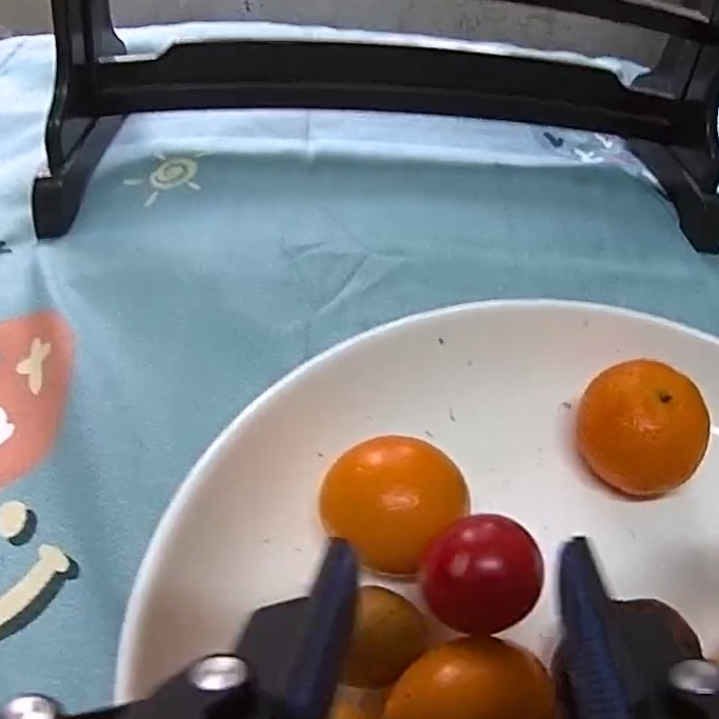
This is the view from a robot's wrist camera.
If you use the teal cloth at (230,244) as a reference, is the black stand at (667,112) on the left or the right in the photo?
=> right
Is the white plate at (486,382) down or up from the red tomato at (481,567) as it appears in the image?
=> up
Which direction on screen, down or up, brings the teal cloth at (230,244) to the red tomato at (481,567)?
=> down
